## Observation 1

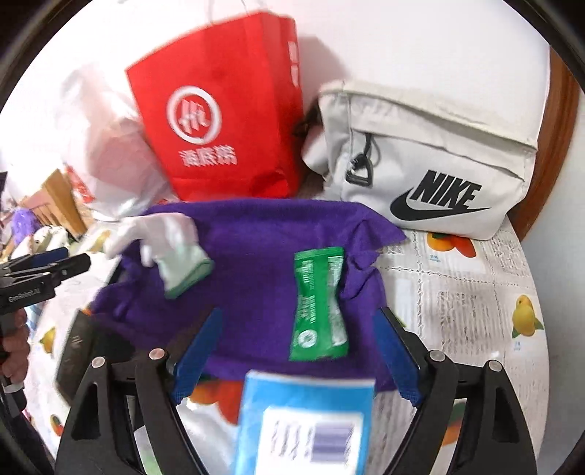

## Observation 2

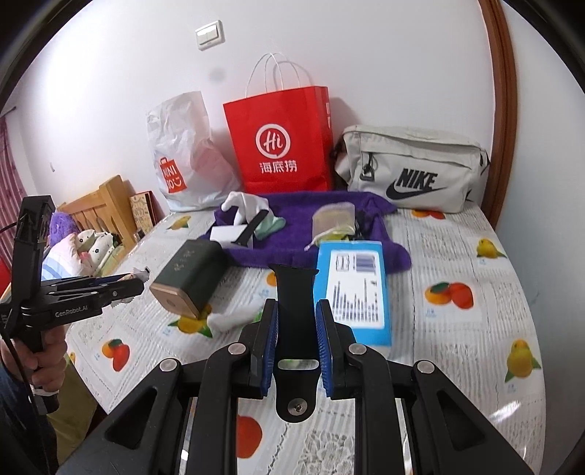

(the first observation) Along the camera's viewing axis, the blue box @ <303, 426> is 11.0 cm out.
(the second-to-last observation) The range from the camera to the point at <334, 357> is 17.9 cm.
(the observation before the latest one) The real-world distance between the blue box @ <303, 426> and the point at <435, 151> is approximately 28.3 cm.
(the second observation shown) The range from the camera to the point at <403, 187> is 43.4 cm.
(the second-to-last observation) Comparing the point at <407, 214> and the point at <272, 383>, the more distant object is the point at <407, 214>.
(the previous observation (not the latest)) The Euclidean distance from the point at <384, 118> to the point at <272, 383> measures 26.9 cm.
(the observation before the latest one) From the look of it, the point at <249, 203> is 29.2 cm from the camera.
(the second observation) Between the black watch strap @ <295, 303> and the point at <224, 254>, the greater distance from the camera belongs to the point at <224, 254>.
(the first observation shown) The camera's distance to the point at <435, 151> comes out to 20.1 cm.
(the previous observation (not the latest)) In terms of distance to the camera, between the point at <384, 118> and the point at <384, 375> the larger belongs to the point at <384, 118>.
